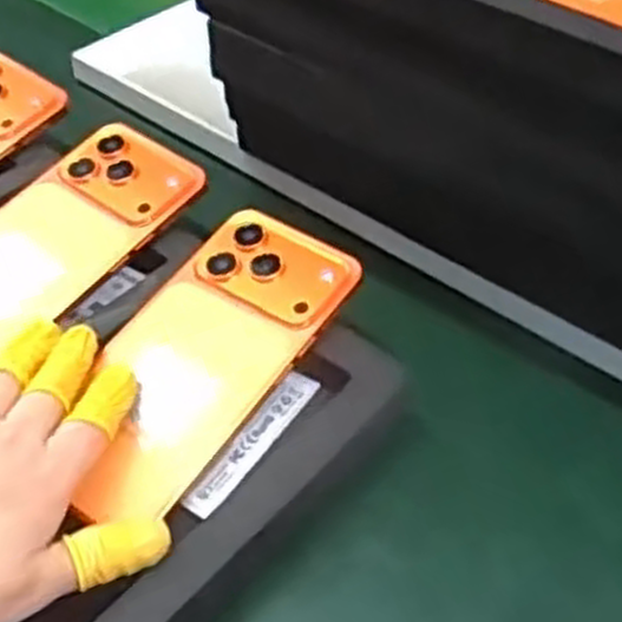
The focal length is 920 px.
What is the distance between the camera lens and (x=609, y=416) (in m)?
0.42

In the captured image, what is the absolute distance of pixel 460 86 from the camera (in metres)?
0.36

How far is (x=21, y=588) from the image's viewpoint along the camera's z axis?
31.5 cm

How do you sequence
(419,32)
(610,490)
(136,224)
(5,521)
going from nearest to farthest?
(5,521), (419,32), (610,490), (136,224)

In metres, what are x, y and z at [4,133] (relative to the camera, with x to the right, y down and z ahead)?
(-0.166, -0.096, 0.511)

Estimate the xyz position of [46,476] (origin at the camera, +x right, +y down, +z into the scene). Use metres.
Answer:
(-0.094, 0.059, 0.337)

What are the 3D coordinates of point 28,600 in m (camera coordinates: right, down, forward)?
(-0.095, 0.098, 0.319)

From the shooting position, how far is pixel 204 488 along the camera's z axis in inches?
15.13

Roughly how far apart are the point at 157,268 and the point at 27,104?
143 millimetres

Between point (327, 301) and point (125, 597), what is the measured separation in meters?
0.15

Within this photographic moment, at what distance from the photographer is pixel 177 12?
0.64m

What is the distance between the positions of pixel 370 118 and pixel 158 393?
15.2 centimetres

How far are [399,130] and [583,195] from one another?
8.6 centimetres

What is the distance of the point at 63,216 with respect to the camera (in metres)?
0.47

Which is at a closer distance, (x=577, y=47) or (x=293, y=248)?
(x=577, y=47)

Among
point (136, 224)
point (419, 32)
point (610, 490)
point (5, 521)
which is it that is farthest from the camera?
point (136, 224)

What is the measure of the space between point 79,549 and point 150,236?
0.571ft

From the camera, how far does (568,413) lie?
416 millimetres

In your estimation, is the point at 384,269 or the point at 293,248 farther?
the point at 384,269

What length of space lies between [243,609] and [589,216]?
0.21 metres

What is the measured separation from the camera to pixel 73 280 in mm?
449

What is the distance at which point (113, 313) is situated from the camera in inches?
16.93

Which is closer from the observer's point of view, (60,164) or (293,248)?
(293,248)
